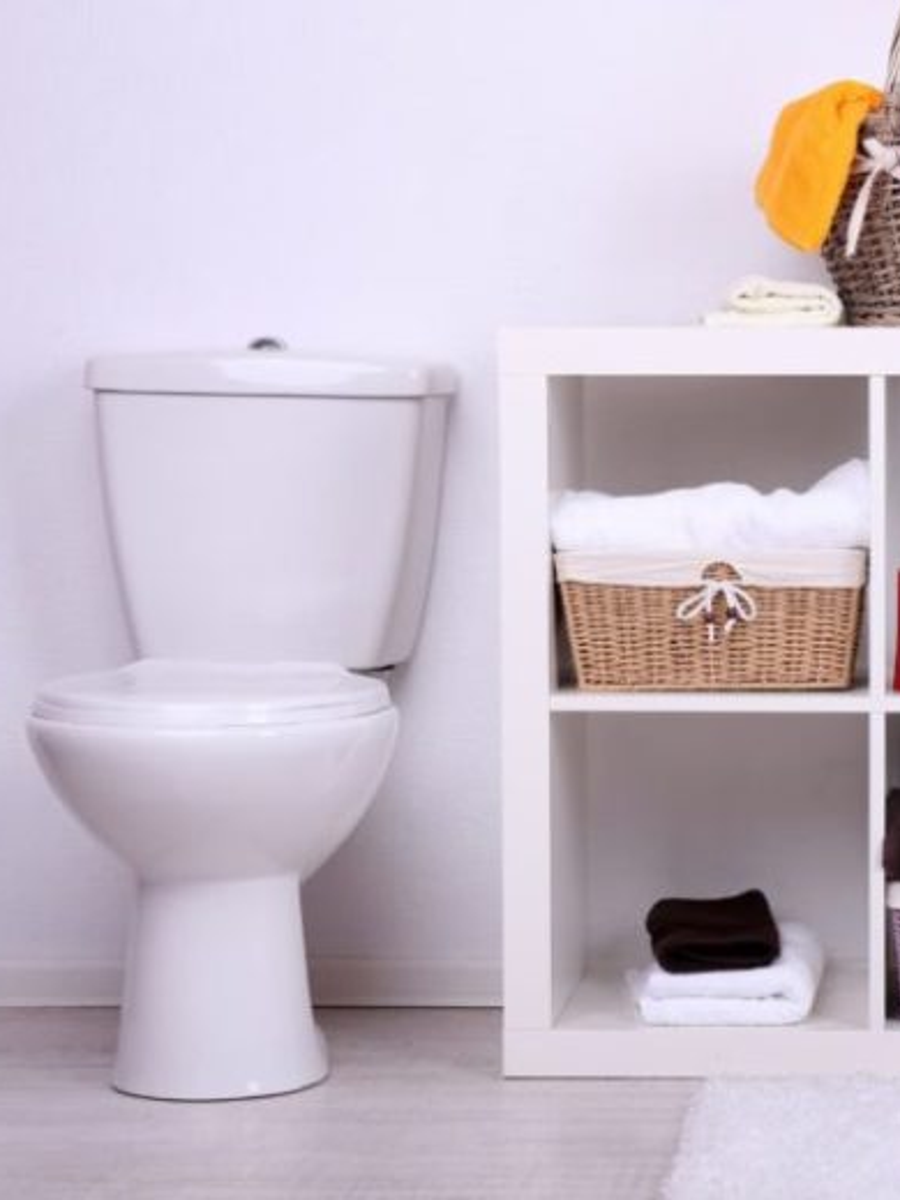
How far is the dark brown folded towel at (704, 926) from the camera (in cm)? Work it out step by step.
Endpoints: (648, 942), (779, 928)
Physical span ≈ 14.5 cm
Span in the image = √((779 − 648)² + (942 − 928)²) = 132 px
Focal length ≈ 2480 px
Distance from the camera = focal length × physical span ÷ span in the image = 2480 × 14.5 ÷ 132 = 272.4 cm
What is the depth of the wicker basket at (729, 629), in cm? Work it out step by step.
Endpoints: (561, 623), (863, 619)
Physical span ≈ 33.1 cm
Span in the image = √((863 − 561)² + (623 − 619)²) = 302 px
Distance from the camera = focal length × physical span ÷ span in the image = 2480 × 33.1 ÷ 302 = 271.8 cm
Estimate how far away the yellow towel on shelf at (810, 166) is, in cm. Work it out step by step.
Endpoints: (851, 79), (785, 243)
Physical span ≈ 19.2 cm
Span in the image = √((851 − 785)² + (243 − 79)²) = 177 px
Distance from the camera = focal length × physical span ÷ span in the image = 2480 × 19.2 ÷ 177 = 269.0 cm
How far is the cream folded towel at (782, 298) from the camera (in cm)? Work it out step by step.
Endpoints: (704, 313), (843, 315)
Physical span ≈ 15.2 cm
Span in the image = √((843 − 704)² + (315 − 313)²) = 139 px
Distance from the camera = focal length × physical span ÷ span in the image = 2480 × 15.2 ÷ 139 = 271.2 cm
